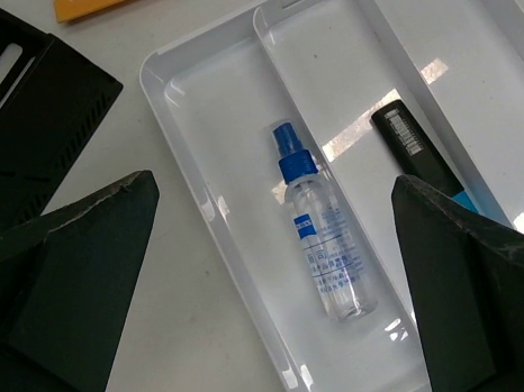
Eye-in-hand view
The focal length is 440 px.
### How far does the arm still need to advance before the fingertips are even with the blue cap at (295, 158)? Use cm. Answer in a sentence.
To be level with the blue cap at (295, 158), the gripper must still advance 8.6 centimeters.

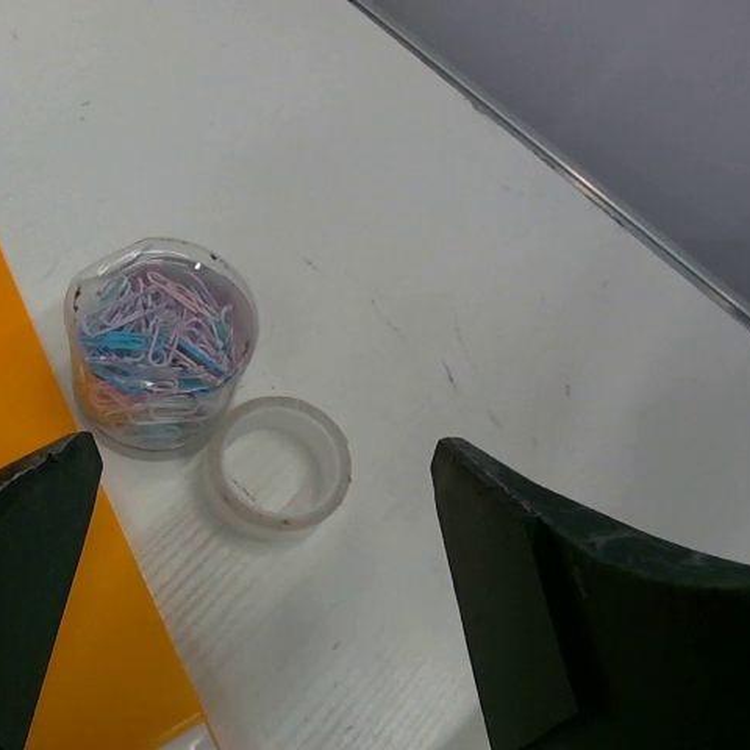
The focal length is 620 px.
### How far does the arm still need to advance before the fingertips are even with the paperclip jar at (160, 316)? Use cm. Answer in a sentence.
To be level with the paperclip jar at (160, 316), the gripper must still advance 5.5 centimeters.

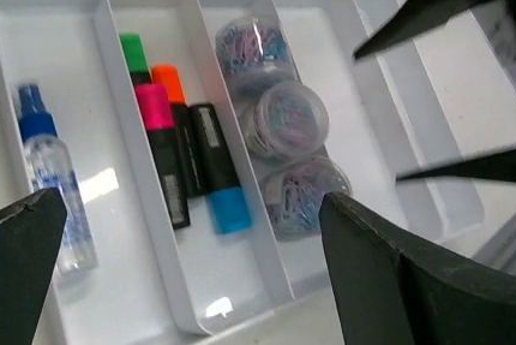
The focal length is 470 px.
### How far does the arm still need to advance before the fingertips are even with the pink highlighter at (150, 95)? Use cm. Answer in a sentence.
To be level with the pink highlighter at (150, 95), the gripper must still advance 15.9 centimeters.

